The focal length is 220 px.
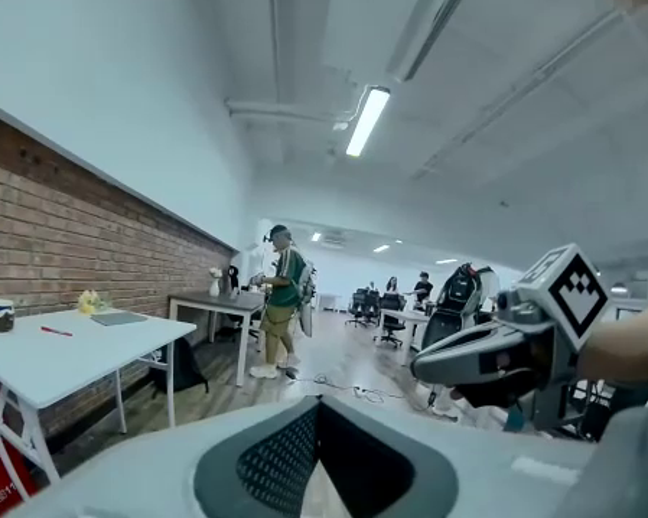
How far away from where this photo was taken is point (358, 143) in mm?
2666

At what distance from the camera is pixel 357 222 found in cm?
396.9

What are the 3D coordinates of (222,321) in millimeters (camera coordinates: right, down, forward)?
(-1679, 1002, 3307)

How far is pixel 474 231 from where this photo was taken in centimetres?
409.6

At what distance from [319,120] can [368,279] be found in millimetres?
3721

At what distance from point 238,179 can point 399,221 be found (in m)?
2.86

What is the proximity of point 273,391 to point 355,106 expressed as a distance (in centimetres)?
302.2

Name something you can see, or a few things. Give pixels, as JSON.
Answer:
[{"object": "desk", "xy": [81, 355]}, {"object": "pen", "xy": [54, 331]}]

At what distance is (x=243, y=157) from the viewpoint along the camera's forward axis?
2.96 metres

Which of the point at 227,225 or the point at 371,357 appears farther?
the point at 371,357

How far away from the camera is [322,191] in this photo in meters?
3.92

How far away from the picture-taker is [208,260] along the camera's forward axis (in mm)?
2600

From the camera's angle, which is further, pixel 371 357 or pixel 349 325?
pixel 349 325

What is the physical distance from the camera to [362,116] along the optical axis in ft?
7.06

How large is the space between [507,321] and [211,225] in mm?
2588

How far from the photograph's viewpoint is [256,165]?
373.3 centimetres

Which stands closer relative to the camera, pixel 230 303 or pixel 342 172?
pixel 230 303

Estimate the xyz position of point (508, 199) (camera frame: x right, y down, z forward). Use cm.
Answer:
(392.9, -137.9, 388.8)
